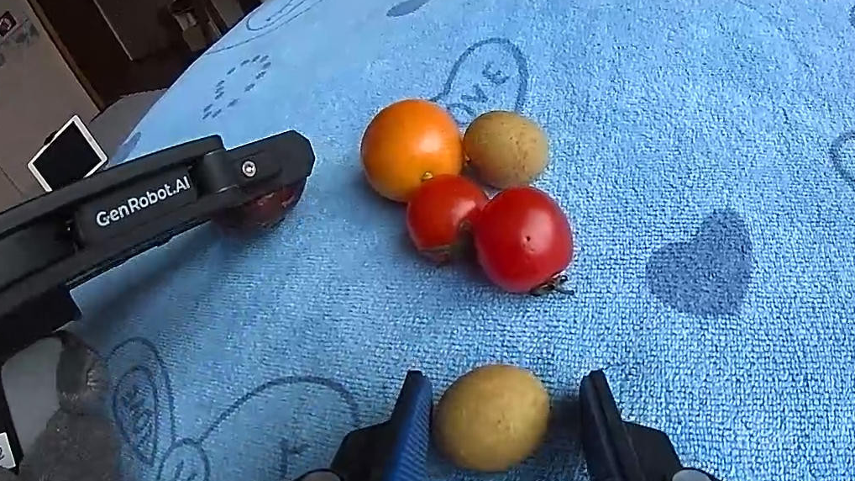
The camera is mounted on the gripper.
Tell me if the red tomato at column 522, row 232 is wider than 40 mm.

No

how wide would u say the tan fruit at column 490, row 421 is
Answer in millimetres. Roughly is fine.

~26 mm

Tell me which of the tan fruit at column 490, row 421 and the red tomato at column 522, row 232 is more distant from the lens.

The red tomato

